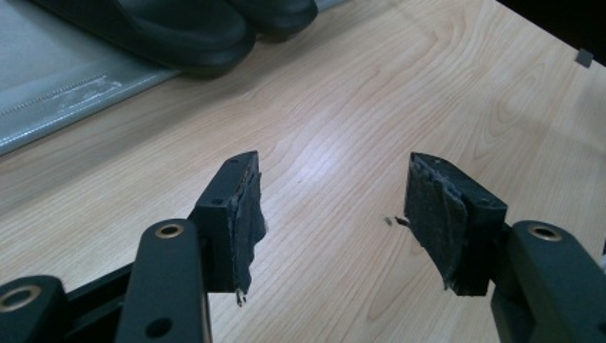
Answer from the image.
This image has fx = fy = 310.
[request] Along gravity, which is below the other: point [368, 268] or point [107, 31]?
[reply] Point [368, 268]
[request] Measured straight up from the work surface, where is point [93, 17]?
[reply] 0.031 meters
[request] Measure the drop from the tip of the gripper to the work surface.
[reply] 0.105 meters
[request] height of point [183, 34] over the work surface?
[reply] 0.036 meters
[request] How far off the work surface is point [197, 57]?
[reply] 0.031 meters
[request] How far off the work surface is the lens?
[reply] 0.196 meters
